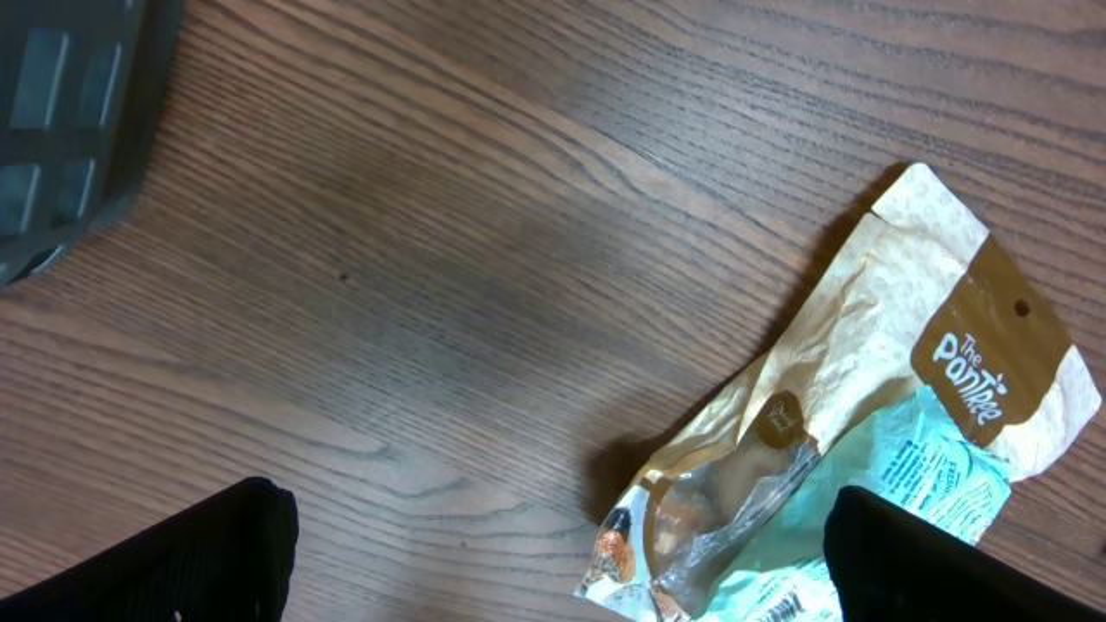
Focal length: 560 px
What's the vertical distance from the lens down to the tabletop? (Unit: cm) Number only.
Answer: 22.9
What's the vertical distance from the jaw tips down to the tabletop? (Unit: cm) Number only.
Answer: 14.7
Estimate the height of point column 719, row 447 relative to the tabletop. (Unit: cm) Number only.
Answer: 1.6
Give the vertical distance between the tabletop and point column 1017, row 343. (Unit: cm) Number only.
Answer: 2.1
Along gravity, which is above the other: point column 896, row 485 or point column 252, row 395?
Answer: point column 896, row 485
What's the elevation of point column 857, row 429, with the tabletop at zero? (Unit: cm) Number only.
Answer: 4.4
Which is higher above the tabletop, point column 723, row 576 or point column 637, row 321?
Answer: point column 723, row 576
